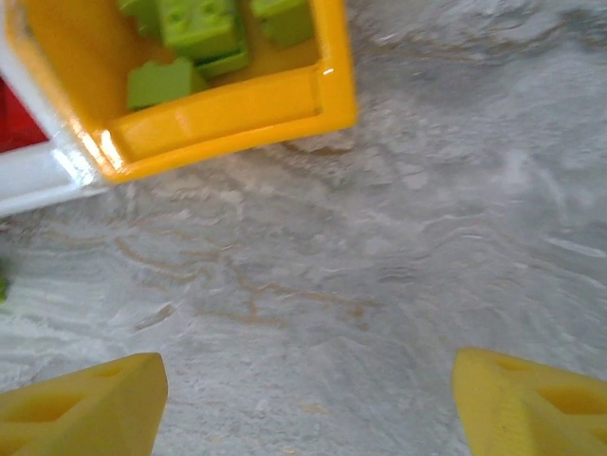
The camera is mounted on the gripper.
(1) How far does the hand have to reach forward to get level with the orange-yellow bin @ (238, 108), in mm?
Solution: 90 mm
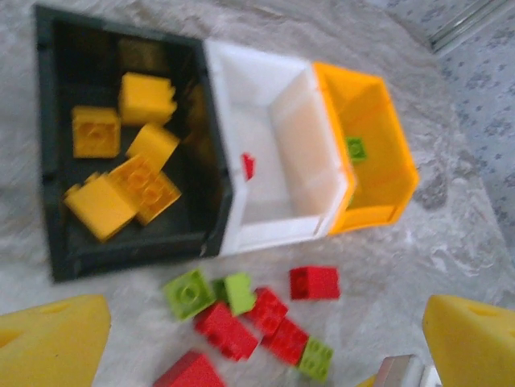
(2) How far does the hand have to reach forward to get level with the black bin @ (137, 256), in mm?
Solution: 117 mm
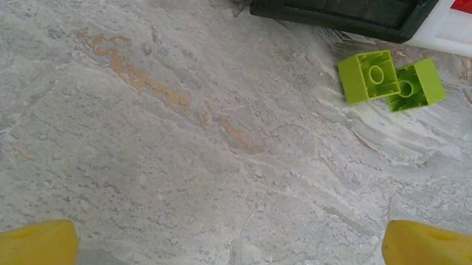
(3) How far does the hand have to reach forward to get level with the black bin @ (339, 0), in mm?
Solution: 129 mm
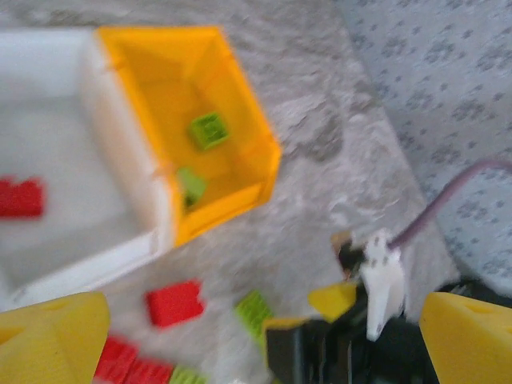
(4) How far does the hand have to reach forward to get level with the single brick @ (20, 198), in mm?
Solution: 127 mm
